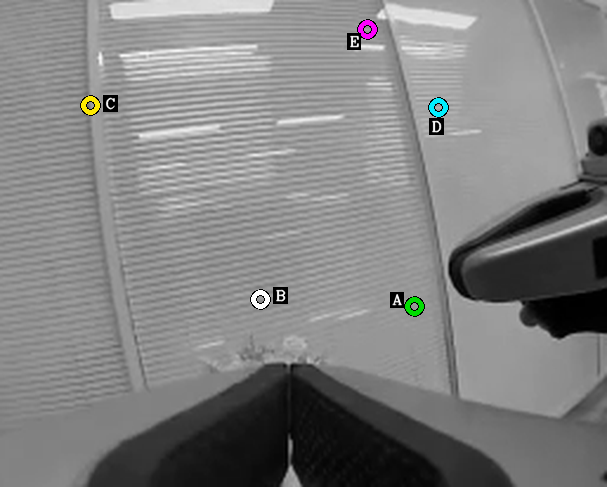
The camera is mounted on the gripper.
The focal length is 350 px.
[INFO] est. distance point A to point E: 102.5 cm
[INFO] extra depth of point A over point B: 17.5 cm
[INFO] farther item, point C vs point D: point D
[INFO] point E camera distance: 117.6 cm
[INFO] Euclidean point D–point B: 96.8 cm
